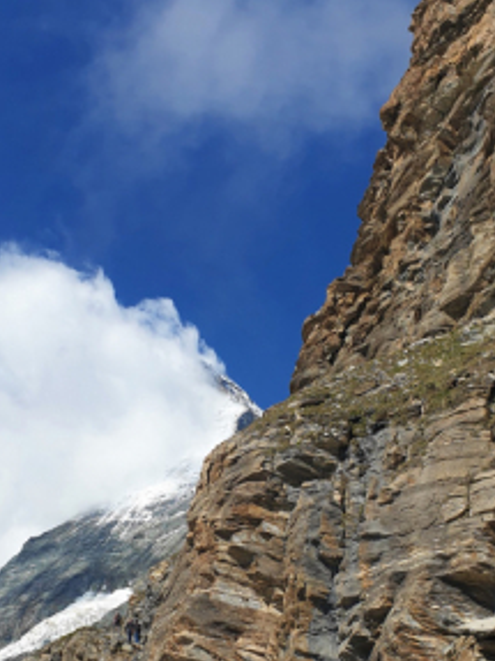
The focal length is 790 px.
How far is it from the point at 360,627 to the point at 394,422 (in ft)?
30.8

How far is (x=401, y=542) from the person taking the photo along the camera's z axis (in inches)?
1111

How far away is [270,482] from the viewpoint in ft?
113

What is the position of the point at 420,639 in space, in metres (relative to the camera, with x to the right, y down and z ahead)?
(5.48, 9.80, 24.45)

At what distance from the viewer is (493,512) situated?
25791mm

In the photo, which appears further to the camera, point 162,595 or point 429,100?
point 429,100

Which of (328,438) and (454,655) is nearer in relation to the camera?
(454,655)

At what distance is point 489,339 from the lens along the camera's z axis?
3540 cm

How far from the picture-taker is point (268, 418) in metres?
38.9

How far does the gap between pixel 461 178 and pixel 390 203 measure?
9227 mm

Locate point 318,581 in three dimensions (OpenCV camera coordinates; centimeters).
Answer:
(278, 978, 3001)

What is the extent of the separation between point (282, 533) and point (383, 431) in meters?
6.16

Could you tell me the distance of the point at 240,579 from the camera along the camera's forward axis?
108 feet

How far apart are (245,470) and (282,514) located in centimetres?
288

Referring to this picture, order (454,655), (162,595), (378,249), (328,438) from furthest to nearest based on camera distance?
(378,249) → (162,595) → (328,438) → (454,655)

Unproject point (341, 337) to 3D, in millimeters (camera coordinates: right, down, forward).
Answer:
(6747, 701, 58004)

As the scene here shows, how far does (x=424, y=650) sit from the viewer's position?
24.1 metres

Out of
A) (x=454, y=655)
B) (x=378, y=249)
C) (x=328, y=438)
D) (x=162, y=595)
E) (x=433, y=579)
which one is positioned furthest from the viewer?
(x=378, y=249)

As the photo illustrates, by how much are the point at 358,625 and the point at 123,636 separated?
26.3 m

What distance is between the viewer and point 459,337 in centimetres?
3851

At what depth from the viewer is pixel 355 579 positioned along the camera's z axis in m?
29.2

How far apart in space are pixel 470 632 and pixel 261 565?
13.5 metres

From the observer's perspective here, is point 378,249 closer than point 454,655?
No
